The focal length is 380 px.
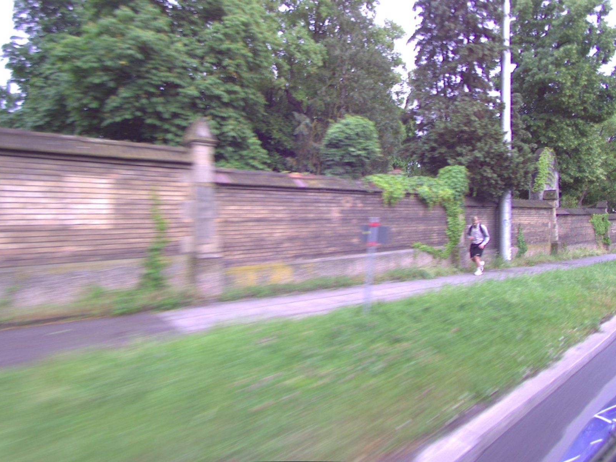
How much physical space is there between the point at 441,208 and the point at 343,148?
4.41 metres

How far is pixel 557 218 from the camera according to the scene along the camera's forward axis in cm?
1801

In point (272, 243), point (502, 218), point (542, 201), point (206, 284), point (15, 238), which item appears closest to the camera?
point (15, 238)

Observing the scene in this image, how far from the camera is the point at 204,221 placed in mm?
6758

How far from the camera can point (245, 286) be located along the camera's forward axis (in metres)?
7.29

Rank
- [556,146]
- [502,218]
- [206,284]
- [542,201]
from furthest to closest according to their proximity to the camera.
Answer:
[556,146] > [542,201] > [502,218] > [206,284]

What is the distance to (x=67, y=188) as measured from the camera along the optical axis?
5594 mm

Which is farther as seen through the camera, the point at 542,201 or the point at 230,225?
the point at 542,201

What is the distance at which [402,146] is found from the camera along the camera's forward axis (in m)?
15.9

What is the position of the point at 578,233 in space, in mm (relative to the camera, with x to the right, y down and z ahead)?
(14243, 125, 20441)

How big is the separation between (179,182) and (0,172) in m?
2.50

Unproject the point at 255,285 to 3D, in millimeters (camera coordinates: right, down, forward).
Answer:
(-1004, 1017, 7344)

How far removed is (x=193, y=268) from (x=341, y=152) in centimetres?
456

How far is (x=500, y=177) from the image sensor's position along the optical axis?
41.2ft

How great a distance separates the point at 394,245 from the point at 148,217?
6625 mm

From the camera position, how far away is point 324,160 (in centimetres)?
979

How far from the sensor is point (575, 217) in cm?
2006

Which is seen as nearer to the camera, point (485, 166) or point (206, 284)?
point (206, 284)

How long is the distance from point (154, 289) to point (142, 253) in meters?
0.61

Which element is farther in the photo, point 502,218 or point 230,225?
point 502,218

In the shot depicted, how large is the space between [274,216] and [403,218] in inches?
172

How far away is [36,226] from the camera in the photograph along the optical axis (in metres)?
5.36

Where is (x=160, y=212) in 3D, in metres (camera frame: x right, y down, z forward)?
(-2.52, -0.30, 6.47)
